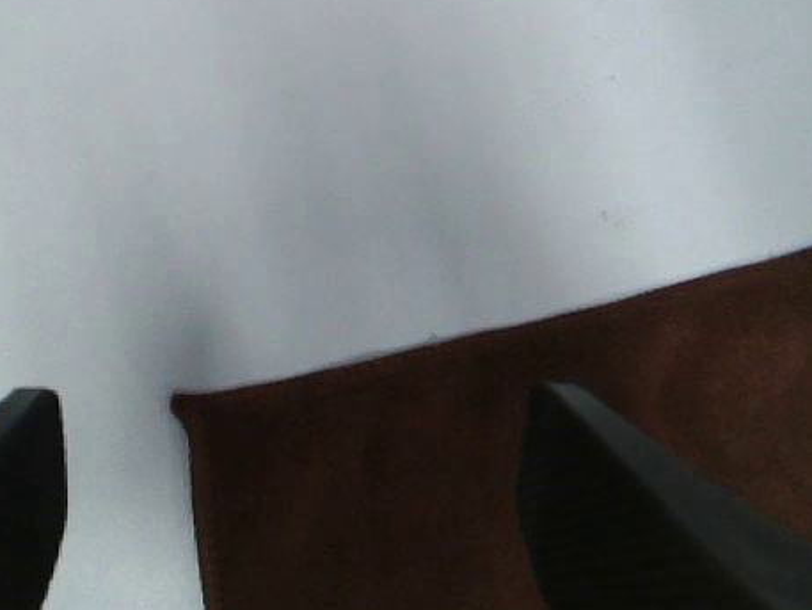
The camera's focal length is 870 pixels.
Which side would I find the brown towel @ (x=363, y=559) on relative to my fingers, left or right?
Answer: Right, I think.
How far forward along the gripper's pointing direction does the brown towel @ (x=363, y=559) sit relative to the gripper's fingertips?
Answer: Approx. 79 millimeters.
